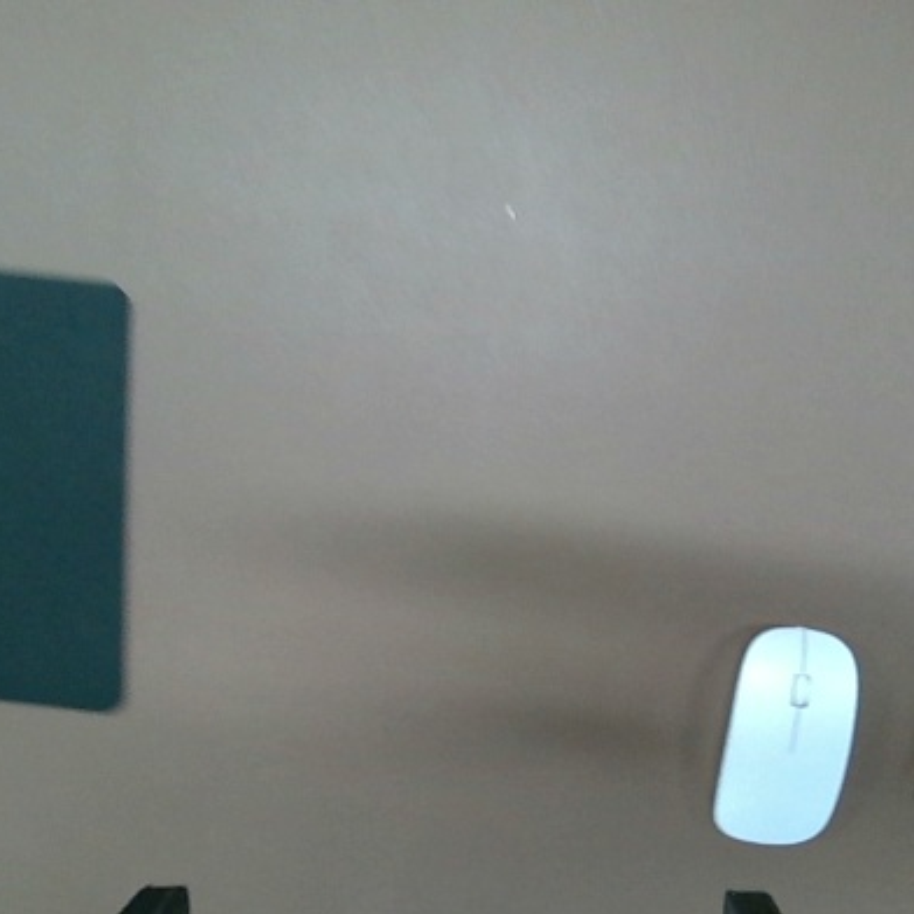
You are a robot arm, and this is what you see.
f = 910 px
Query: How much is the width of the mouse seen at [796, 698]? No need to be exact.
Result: 60 mm
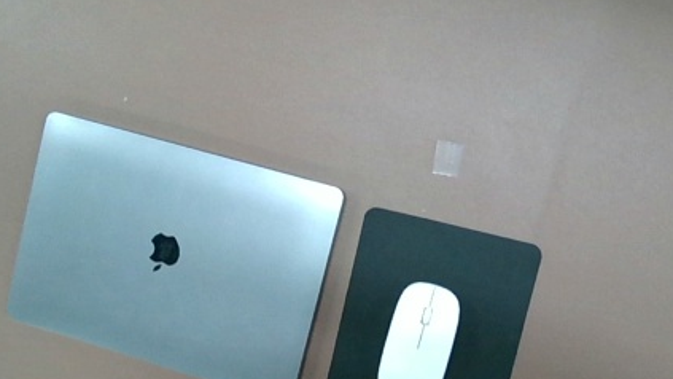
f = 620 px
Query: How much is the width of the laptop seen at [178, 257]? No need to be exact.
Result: 209 mm
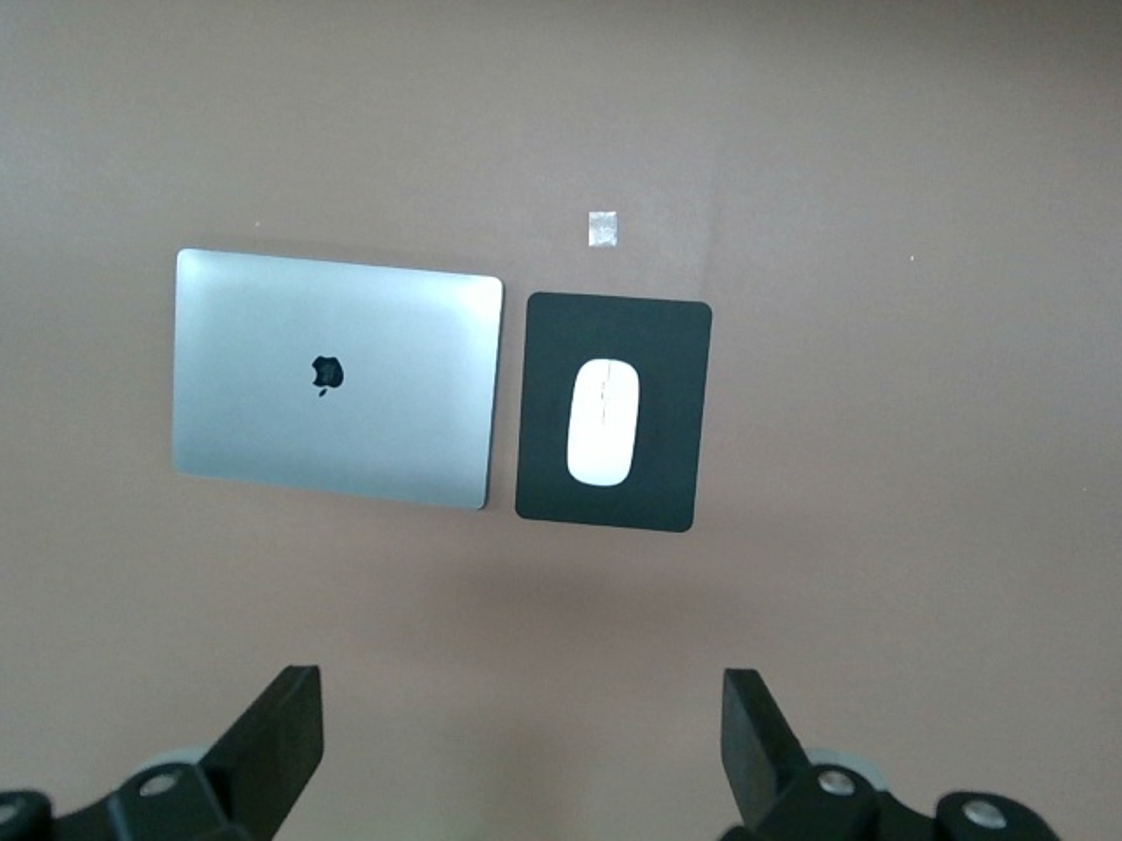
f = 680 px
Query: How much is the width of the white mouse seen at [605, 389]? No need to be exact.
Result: 58 mm
